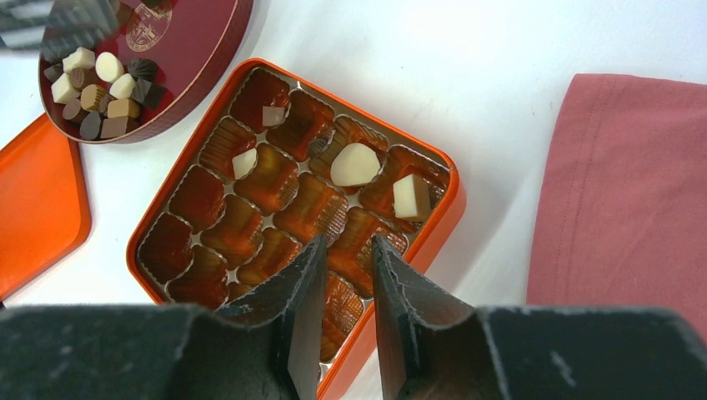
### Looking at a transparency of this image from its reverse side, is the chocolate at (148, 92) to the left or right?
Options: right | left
right

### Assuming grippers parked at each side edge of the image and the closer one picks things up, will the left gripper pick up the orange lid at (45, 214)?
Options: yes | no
yes

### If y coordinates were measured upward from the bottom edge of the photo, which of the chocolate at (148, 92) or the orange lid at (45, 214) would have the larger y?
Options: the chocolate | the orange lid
the chocolate

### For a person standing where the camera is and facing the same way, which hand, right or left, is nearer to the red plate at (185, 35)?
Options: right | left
left

